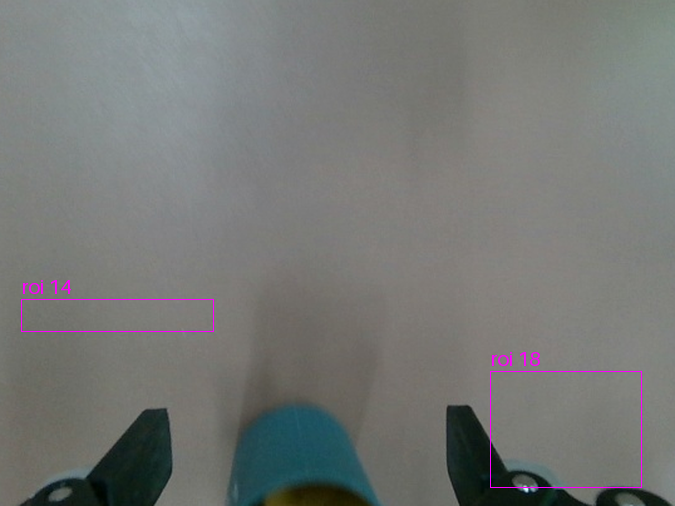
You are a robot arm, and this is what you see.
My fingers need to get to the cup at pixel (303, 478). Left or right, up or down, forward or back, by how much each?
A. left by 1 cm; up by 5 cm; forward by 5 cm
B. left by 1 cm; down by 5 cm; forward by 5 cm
B. left by 1 cm; down by 5 cm; forward by 5 cm
